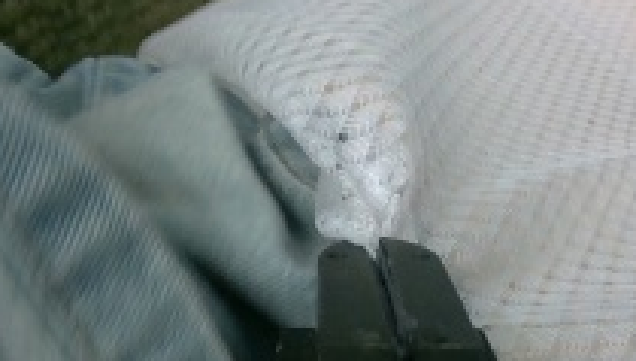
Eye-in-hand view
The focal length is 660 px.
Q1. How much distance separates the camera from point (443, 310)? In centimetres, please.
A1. 8.5cm.

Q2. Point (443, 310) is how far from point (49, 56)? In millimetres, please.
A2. About 245mm.

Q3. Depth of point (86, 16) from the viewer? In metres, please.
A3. Approximately 0.284m.

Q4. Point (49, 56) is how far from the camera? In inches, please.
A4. Looks like 11.1in.

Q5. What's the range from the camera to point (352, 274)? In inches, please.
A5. Estimated at 3.8in.

